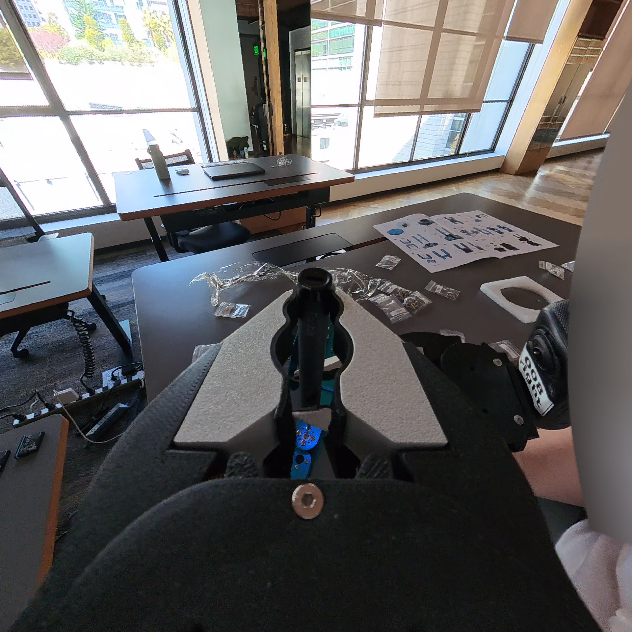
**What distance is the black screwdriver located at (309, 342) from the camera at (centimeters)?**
14.7 cm.

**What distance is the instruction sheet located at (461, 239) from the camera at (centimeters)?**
71.8 cm.

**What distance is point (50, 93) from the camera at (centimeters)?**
224.4 cm.

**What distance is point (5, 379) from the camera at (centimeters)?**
162.9 cm.

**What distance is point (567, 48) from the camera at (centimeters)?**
423.9 cm.

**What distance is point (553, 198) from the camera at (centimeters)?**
419.3 cm.

